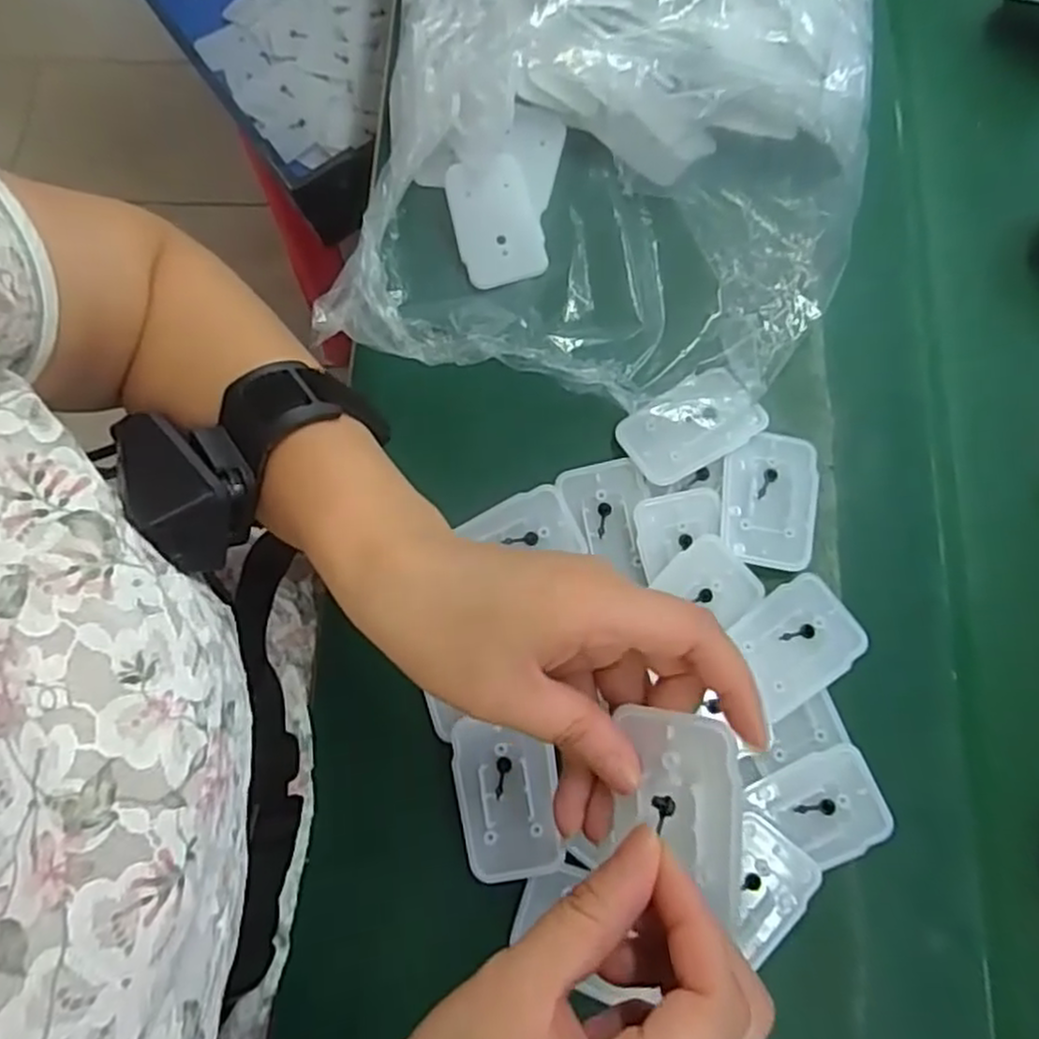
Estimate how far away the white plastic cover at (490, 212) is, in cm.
39.9
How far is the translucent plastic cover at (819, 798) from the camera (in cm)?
31.3
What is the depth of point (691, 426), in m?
0.358
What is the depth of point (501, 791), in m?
0.322
